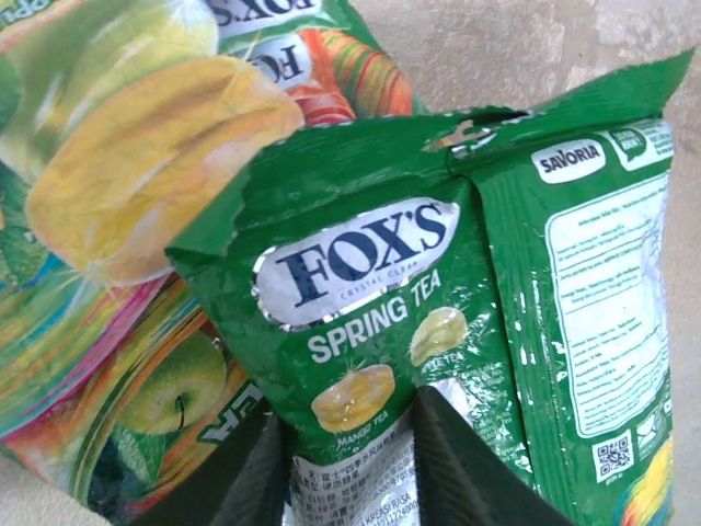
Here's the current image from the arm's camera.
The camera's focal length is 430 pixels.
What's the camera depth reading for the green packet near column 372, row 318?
7.8 centimetres
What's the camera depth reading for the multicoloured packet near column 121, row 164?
7.8 centimetres
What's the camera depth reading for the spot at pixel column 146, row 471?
8.7 centimetres
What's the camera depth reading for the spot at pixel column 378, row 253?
7.7 centimetres
